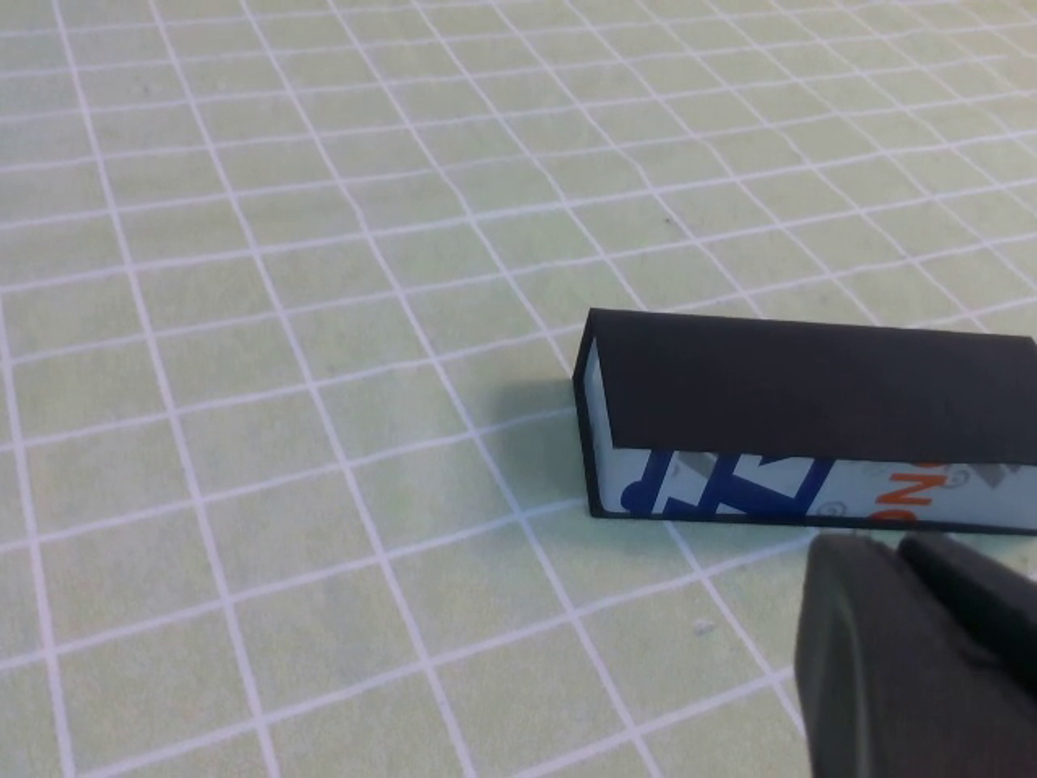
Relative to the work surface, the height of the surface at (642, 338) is 4 cm.
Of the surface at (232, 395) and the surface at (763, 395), the surface at (763, 395) is higher.
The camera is 26 cm above the work surface.
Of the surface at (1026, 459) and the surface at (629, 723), the surface at (629, 723) is lower.
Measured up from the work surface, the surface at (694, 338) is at 4 cm.
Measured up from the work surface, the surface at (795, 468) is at 3 cm.
